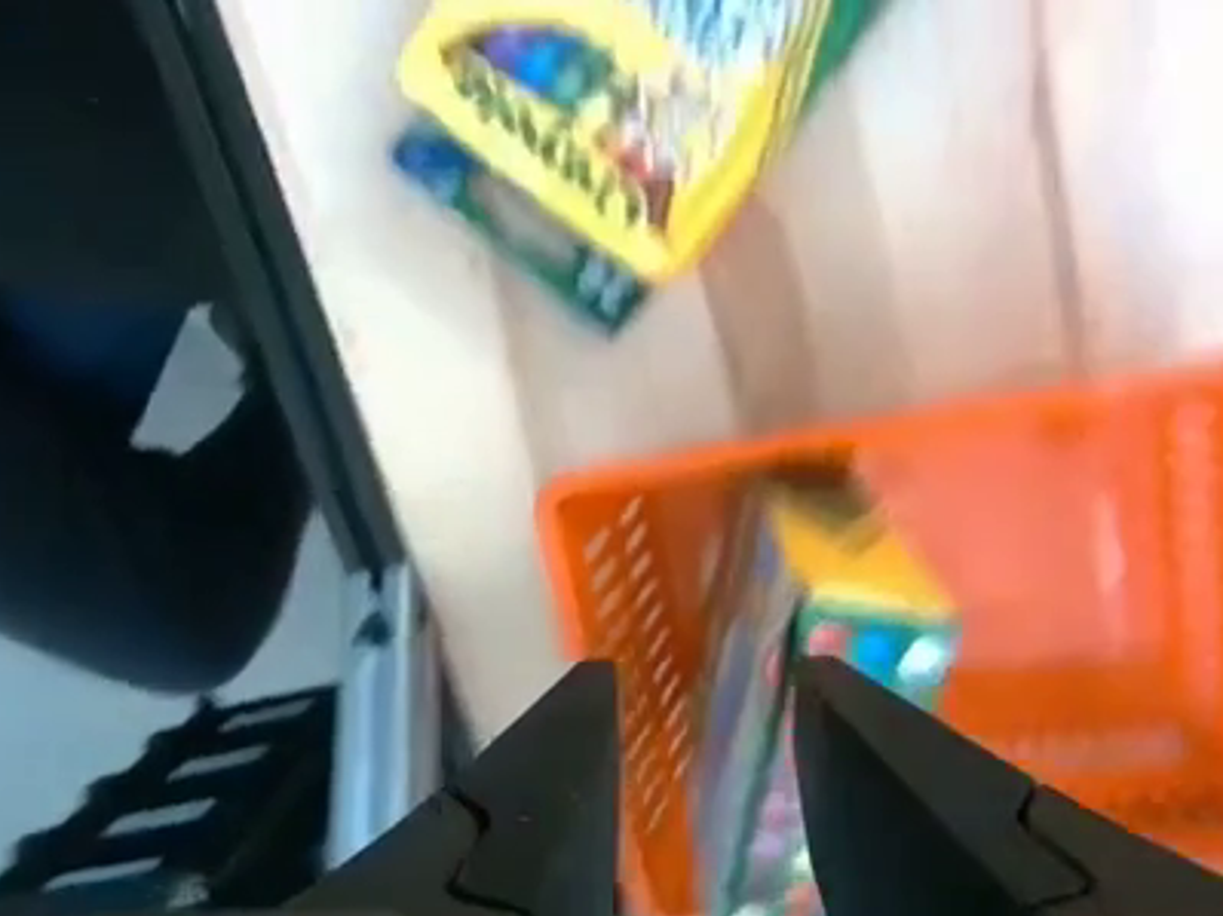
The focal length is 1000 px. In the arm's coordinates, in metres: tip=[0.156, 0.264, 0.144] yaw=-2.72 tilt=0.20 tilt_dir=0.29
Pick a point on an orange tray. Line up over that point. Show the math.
Orange tray: at (1190, 583)
Where the gripper would land: (782, 481)
Gap right in the picture ≈ 0.096 m
Gap up in the picture ≈ -0.032 m
Picture right, in the arm's axes = (cos(yaw), sin(yaw)) = (cos(-2.72), sin(-2.72)) = (-0.912, -0.409)
Picture up, in the arm's axes = (-sin(yaw), cos(yaw)) = (0.409, -0.912)
Move = gap right * picture right + gap up * picture up = 0.096 * (-0.912, -0.409) + (-0.032) * (0.409, -0.912) = (-0.101, -0.010) m
New position = tip + move = (0.156, 0.264) + (-0.101, -0.010) = (0.055, 0.254) m
Length of the move = sqrt((-0.101)^2 + (-0.010)^2) = 0.101 m
Lined up before moving (within 0.02 m)? 0.101 >= 0.02, so no
